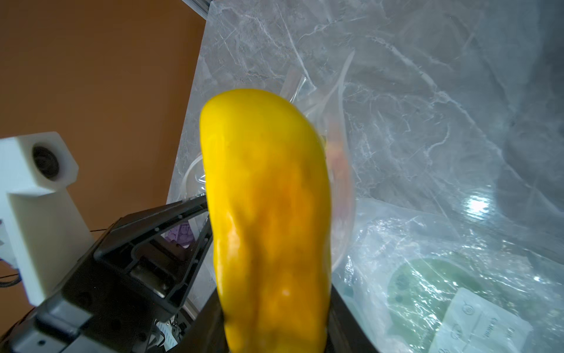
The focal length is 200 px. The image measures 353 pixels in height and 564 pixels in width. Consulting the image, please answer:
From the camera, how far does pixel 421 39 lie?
257 millimetres

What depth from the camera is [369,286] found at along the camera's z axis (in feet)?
0.874

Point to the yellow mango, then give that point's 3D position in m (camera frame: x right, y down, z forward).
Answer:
(268, 214), at (-0.003, 0.013, 0.065)

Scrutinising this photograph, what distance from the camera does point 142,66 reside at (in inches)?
19.25

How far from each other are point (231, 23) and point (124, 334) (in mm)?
556

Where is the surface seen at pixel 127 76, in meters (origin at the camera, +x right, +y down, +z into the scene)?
(-0.355, -0.213, 0.471)

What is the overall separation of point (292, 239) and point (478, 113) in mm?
284

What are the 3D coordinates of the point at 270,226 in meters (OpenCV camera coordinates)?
(-0.002, 0.017, 0.065)

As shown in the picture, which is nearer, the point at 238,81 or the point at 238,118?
the point at 238,118

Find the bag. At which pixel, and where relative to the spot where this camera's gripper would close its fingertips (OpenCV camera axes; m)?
(345, 152), offset (0.104, -0.079, 0.204)

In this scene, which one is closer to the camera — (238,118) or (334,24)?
(238,118)

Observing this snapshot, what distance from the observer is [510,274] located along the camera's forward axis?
199mm

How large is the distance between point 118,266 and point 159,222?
0.031 m

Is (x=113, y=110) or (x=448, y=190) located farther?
(x=113, y=110)

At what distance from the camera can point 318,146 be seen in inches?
2.75

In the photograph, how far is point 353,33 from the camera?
30.9 centimetres

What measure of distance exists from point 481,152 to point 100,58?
67.9 cm

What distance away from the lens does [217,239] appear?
0.216 feet

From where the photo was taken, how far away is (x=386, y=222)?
26.3 centimetres
